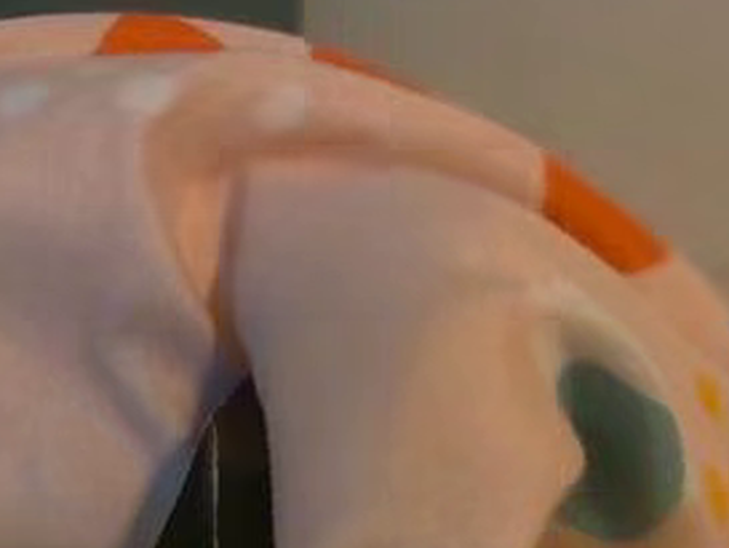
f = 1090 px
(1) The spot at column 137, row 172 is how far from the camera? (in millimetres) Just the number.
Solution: 106
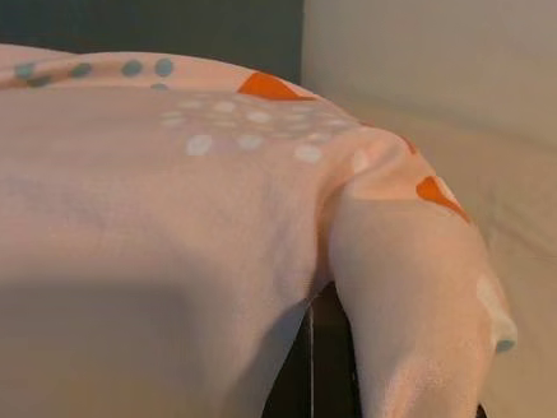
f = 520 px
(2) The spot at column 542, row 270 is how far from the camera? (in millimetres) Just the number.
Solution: 592
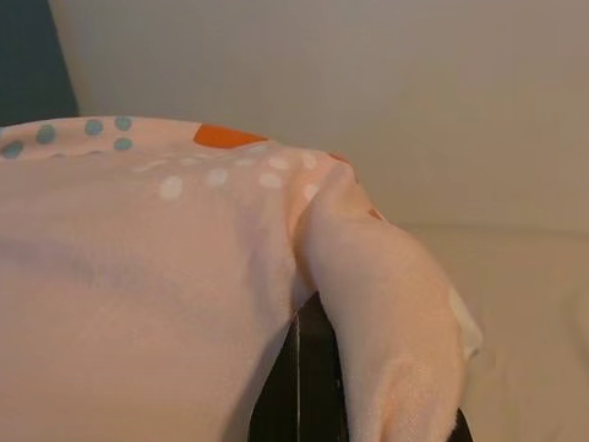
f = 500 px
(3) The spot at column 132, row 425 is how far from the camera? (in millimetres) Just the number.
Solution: 84
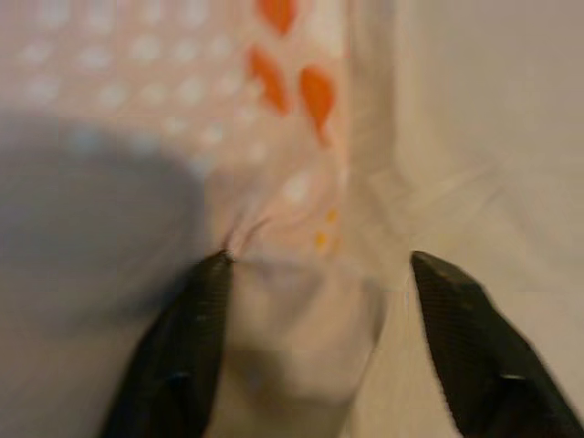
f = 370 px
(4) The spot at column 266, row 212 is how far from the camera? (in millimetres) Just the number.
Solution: 112
